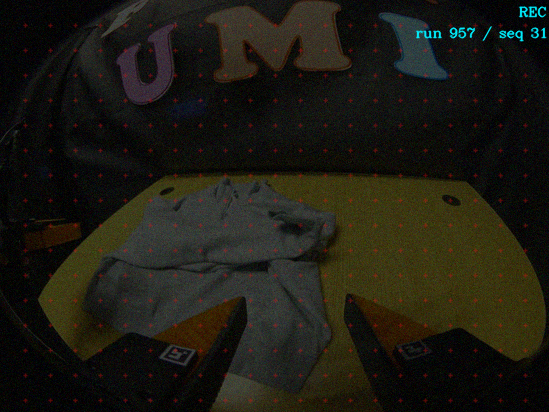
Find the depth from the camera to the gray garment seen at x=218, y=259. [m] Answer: ~0.290 m
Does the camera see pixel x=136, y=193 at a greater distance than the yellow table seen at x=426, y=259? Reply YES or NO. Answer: YES
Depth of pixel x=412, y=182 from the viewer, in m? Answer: ~0.502 m
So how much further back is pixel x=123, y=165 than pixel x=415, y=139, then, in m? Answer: ~0.164 m
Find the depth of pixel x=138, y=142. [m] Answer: ~0.595 m
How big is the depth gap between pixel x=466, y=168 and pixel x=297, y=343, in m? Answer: ~0.260 m
